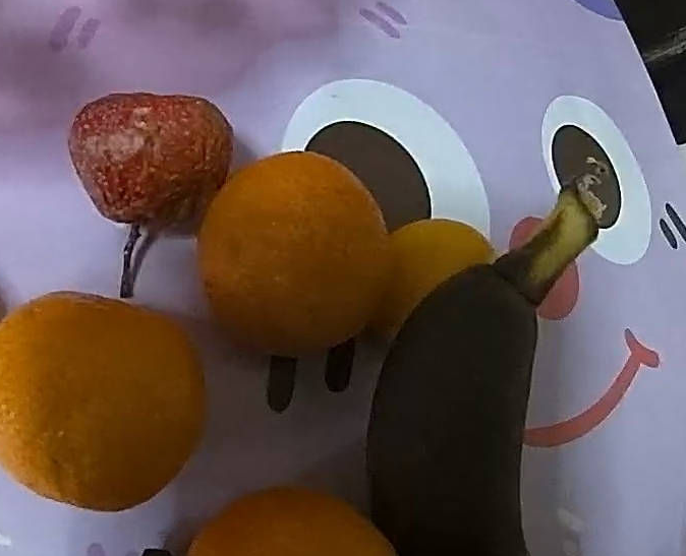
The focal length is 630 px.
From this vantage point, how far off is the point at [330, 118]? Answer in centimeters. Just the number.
16.5
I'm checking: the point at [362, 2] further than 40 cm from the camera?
No.
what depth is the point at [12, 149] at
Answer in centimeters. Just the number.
12.2
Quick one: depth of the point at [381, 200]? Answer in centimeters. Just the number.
16.6
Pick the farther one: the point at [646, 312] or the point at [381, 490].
point at [646, 312]
